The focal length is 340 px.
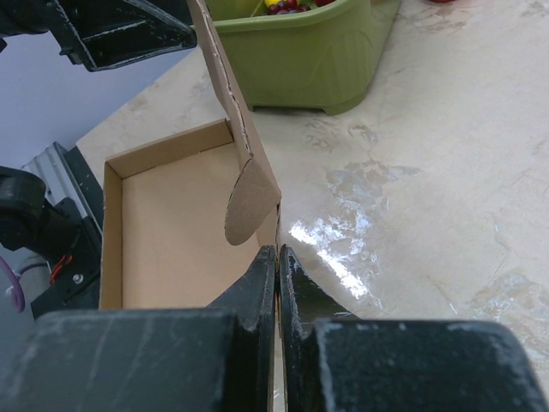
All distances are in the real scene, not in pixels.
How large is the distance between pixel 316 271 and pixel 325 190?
0.364 ft

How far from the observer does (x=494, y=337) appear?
1.26 inches

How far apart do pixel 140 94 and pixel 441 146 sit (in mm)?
598

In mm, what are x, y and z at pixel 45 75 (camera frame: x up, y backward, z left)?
(255, -625, 443)

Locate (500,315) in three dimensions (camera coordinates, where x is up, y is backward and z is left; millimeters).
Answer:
(-96, -307, -202)

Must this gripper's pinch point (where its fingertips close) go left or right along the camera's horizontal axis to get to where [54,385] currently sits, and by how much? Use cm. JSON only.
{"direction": "left", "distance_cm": 1.9}

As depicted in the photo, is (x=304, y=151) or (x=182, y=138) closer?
(x=182, y=138)

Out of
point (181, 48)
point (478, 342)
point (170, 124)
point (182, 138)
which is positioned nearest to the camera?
point (478, 342)

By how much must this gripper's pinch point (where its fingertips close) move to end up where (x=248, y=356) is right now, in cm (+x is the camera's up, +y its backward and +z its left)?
(-0.3, 10.2, 0.3)

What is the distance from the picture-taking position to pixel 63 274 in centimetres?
48.7

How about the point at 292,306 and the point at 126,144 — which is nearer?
the point at 292,306

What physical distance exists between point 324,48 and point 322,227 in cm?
21.1

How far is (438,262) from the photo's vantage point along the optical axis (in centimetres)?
34.8

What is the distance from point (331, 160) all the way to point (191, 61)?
43.9 centimetres

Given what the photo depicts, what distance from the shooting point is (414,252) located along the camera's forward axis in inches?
14.20

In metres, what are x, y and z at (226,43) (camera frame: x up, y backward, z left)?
(0.214, -0.428, 0.070)

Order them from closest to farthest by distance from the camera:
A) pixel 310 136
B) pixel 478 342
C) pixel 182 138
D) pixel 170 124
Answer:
1. pixel 478 342
2. pixel 182 138
3. pixel 310 136
4. pixel 170 124

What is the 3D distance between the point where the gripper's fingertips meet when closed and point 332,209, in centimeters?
27.9

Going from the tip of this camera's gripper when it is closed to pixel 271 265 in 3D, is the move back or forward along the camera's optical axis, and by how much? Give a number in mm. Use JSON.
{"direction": "back", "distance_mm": 35}

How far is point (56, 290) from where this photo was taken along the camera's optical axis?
477 mm

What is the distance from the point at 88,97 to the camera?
2.262 feet

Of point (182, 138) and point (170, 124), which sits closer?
point (182, 138)

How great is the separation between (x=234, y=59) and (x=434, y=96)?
279 millimetres

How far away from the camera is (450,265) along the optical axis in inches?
13.51

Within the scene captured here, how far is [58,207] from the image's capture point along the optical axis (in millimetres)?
571

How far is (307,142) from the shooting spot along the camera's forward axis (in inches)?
19.27

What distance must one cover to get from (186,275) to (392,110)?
0.36 m
